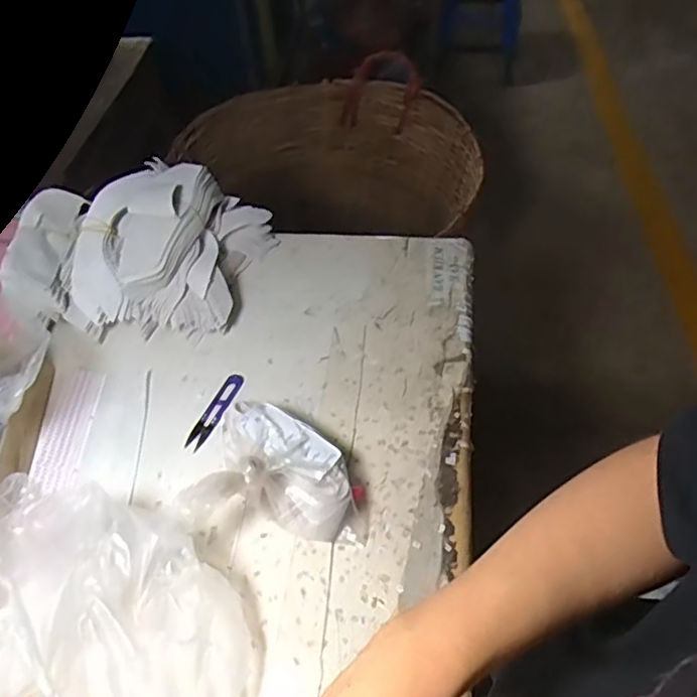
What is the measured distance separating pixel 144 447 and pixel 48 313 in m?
0.24

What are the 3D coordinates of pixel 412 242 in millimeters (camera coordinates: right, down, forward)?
(93, -154, 877)

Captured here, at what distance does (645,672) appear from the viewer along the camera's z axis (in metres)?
0.33

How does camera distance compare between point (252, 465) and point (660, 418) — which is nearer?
point (252, 465)

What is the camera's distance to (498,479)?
154.6 cm

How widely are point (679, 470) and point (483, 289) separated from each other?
4.572 feet

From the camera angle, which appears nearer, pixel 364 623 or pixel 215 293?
pixel 364 623

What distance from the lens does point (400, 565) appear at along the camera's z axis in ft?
1.90

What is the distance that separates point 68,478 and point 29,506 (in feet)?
0.50

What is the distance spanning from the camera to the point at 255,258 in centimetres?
84.5

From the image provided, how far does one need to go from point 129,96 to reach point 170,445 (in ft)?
2.93

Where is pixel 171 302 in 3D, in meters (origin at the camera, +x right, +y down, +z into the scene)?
(-0.224, -0.058, 0.767)

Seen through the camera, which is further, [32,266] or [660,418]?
[660,418]

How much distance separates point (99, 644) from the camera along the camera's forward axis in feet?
1.49

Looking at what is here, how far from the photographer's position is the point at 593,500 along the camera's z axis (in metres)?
0.36

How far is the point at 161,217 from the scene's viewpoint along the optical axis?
712 mm

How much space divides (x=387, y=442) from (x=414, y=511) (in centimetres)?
8.5

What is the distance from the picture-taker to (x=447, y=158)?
1.61 metres

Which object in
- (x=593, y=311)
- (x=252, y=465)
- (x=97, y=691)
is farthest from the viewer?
(x=593, y=311)

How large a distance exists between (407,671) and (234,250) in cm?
63.3

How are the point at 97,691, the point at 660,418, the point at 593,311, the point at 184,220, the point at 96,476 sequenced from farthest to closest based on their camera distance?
the point at 593,311 > the point at 660,418 > the point at 184,220 > the point at 96,476 > the point at 97,691

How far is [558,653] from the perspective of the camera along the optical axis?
15.32 inches

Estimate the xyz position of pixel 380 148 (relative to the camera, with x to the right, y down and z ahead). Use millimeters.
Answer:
(94, -592, 1792)
